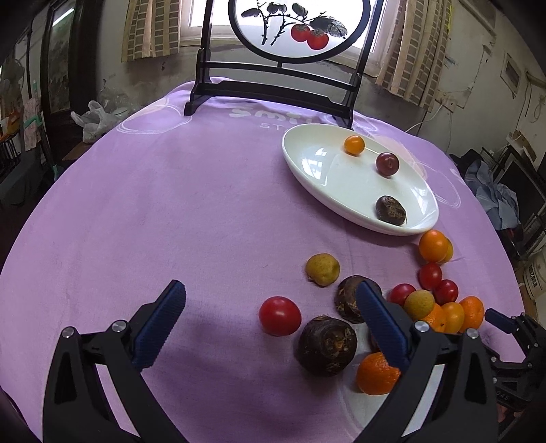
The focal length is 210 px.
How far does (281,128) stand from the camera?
1.155 feet

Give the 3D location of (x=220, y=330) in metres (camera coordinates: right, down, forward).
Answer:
(-0.036, 0.077, 0.136)

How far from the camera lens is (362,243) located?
21.2 cm

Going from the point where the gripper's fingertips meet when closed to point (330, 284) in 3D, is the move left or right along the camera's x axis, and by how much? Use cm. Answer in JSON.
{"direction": "right", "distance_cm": 5.4}

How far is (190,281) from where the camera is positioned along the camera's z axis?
156mm

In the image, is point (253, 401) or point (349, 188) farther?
point (349, 188)

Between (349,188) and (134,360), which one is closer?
(134,360)

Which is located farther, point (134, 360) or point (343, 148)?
point (343, 148)

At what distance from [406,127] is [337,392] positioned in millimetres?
1278

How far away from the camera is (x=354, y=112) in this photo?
1.688ft

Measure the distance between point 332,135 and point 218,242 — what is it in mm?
288

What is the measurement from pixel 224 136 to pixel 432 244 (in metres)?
0.325

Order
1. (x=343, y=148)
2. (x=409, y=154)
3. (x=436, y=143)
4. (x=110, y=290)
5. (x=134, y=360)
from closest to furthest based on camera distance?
(x=134, y=360) < (x=110, y=290) < (x=343, y=148) < (x=409, y=154) < (x=436, y=143)

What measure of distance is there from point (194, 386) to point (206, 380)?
0.035 feet

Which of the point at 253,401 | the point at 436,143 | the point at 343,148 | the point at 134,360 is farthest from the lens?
the point at 436,143

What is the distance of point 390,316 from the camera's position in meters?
0.074

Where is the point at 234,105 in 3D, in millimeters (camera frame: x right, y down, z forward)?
(-80, -271, 417)

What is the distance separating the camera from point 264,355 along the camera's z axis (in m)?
0.129

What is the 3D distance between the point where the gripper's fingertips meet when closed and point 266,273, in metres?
0.043

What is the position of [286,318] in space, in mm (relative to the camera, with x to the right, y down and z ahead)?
(11, 63, 130)

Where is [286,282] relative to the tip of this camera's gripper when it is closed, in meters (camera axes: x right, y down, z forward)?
(0.014, 0.014, 0.040)

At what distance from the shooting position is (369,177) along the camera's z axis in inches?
11.82

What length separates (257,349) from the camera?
5.16 inches

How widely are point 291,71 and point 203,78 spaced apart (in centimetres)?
19.7

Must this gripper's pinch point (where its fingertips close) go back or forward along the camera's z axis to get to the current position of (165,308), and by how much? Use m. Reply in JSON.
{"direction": "back", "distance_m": 0.046}

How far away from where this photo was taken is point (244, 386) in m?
0.111

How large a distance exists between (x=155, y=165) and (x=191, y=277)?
0.167 m
